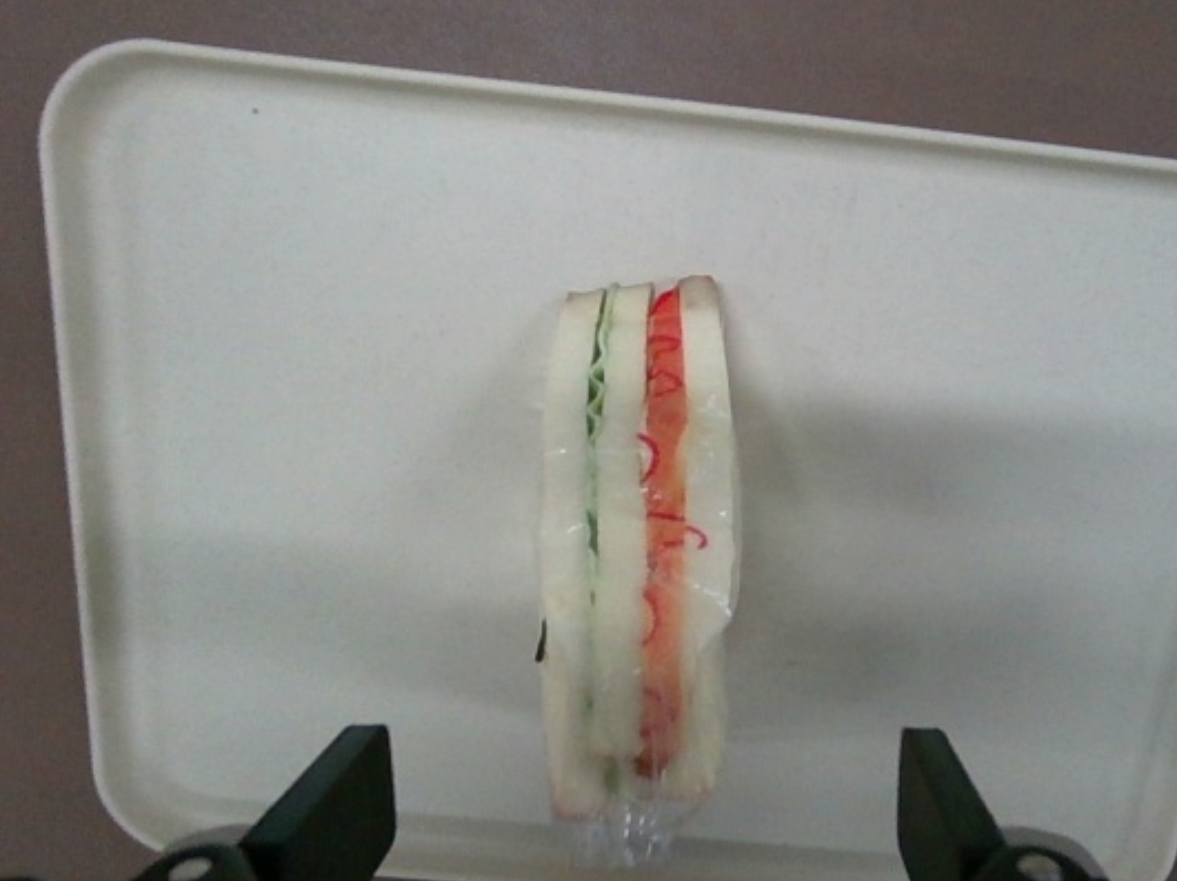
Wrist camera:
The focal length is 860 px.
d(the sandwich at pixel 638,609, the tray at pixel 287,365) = 0.145 m
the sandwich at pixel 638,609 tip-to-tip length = 0.149 m
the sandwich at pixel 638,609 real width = 0.048 m
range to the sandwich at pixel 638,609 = 0.203 m
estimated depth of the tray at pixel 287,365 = 0.264 m
